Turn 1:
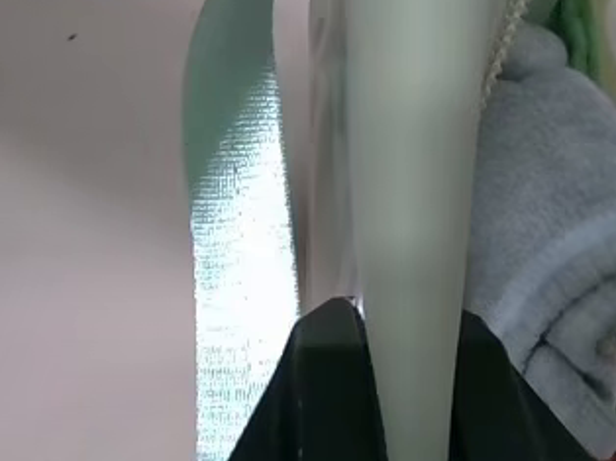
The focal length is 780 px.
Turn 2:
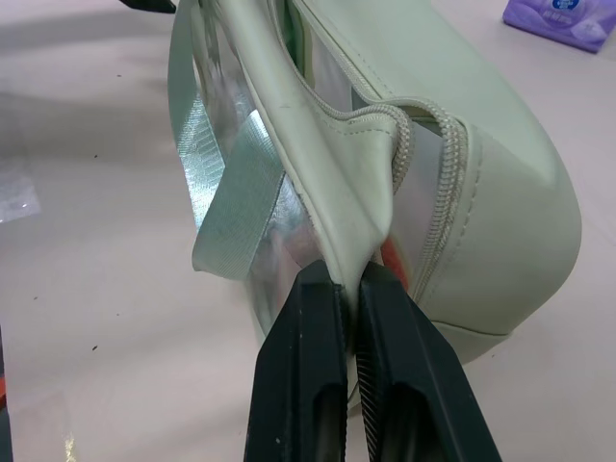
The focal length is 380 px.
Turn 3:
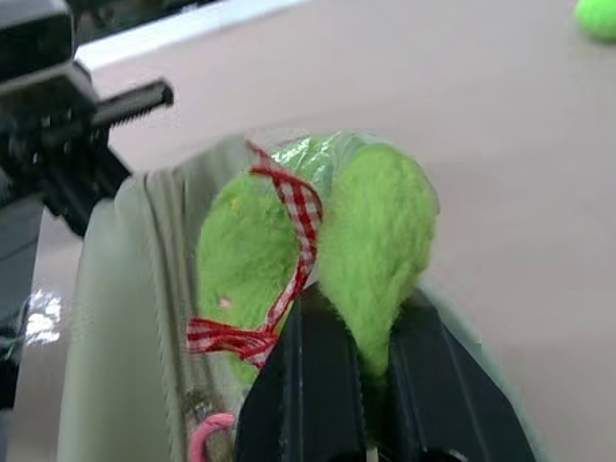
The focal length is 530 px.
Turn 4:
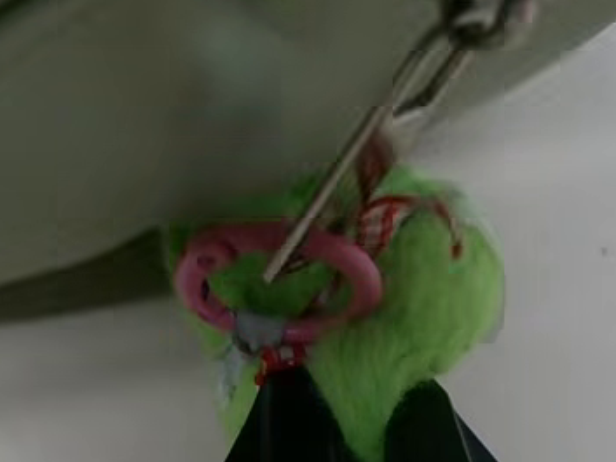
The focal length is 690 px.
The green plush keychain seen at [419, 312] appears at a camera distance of 7.4 cm.
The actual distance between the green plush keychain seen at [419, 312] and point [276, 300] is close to 1.6 cm.
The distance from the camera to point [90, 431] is 9.5 cm.
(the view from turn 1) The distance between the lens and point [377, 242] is 6.9 cm.
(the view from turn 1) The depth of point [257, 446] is 6.5 cm.
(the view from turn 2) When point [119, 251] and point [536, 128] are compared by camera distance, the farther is point [119, 251].
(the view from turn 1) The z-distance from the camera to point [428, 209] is 6.8 cm.
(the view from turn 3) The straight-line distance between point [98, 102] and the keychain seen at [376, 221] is 22.8 cm.
